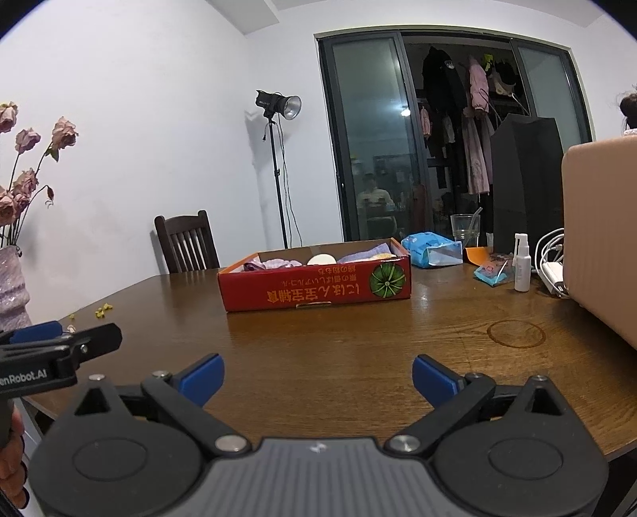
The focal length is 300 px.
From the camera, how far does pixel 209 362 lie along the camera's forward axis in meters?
0.112

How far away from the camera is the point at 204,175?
1420 millimetres

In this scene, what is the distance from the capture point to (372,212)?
215.9cm

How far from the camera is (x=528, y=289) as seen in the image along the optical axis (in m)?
0.404

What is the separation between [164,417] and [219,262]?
159.5 centimetres

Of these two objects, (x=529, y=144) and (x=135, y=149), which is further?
(x=135, y=149)

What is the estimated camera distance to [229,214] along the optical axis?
1701mm

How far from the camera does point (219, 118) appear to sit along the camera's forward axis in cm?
152.3

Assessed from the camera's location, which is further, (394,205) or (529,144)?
(394,205)

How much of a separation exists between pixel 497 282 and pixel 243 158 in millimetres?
1862

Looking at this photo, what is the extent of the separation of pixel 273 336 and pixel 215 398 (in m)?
0.140

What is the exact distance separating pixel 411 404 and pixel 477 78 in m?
2.897

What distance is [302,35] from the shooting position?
1685 mm

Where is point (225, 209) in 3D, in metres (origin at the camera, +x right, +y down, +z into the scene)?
(-0.554, -0.457, 1.638)

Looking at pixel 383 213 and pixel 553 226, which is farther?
pixel 383 213

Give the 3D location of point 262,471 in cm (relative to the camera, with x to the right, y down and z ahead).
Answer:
(-1.1, 3.5, 4.7)

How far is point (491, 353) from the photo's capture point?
26.6cm
